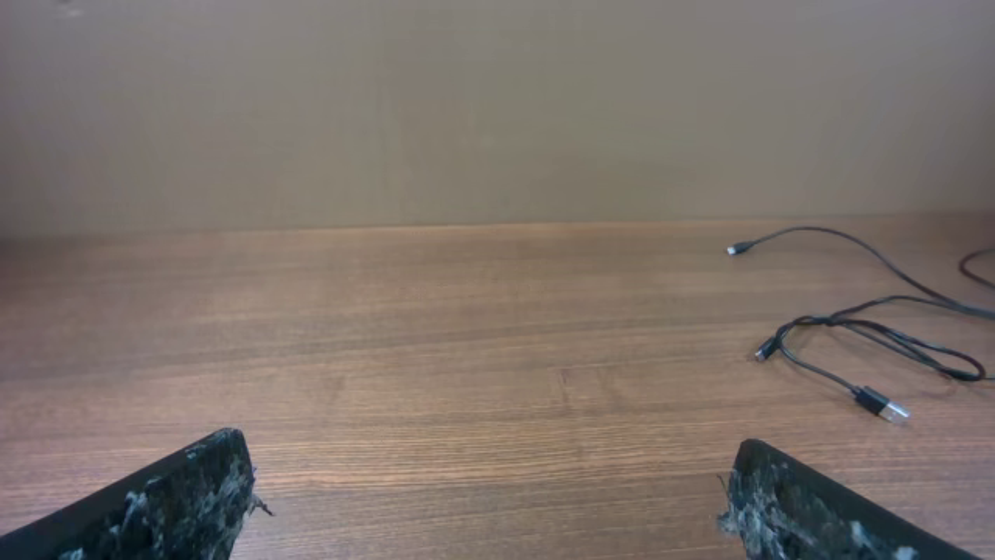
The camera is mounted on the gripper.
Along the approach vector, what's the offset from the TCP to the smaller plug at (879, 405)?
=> 19.8 cm
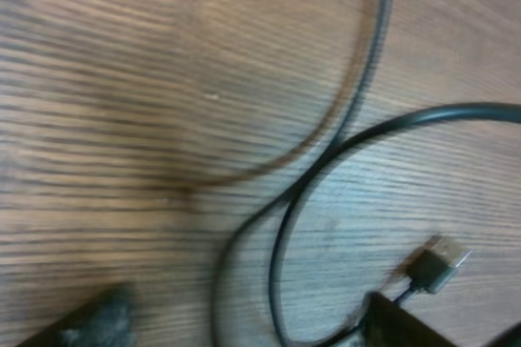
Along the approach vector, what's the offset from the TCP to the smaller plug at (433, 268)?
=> 5.4 cm
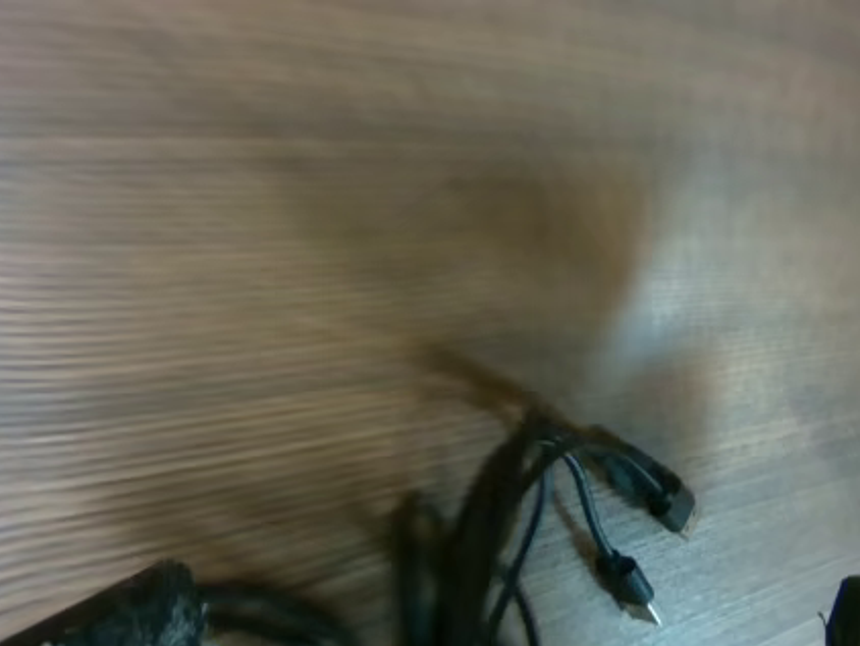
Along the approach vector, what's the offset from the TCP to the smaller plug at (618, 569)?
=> 9.9 cm
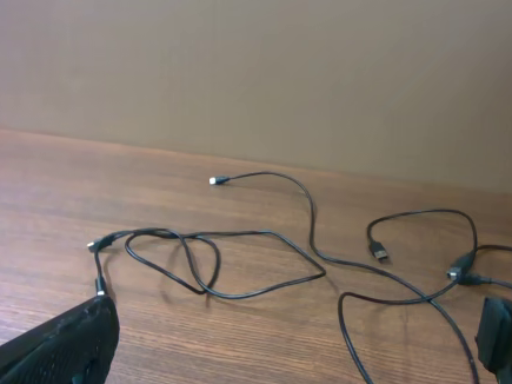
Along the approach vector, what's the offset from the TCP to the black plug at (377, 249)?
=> 29.5 cm
